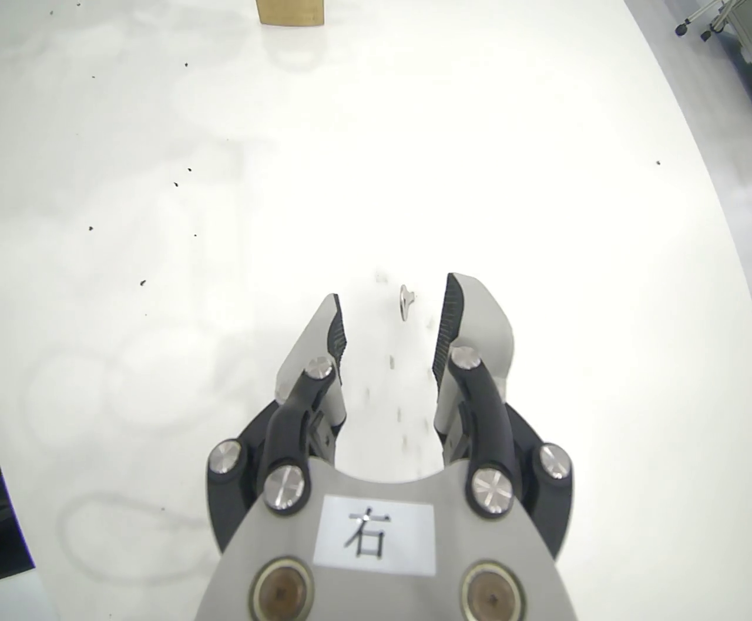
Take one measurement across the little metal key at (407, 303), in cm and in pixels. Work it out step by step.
True span ~ 2.0 cm
Edge pixels: (407, 287), (407, 320)
Span in pixels = 320 - 287 = 33 px
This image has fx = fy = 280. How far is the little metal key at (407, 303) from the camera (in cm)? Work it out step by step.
Distance from the camera = focal length * true span / span in pixels = 280 * 2.0 / 33 = 17.0 cm
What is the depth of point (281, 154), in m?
0.173
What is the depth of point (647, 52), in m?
0.232
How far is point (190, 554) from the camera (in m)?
0.140
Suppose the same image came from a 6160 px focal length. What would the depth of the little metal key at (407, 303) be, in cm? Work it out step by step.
Distance from the camera = focal length * true span / span in pixels = 6160 * 2.0 / 33 = 373.3 cm
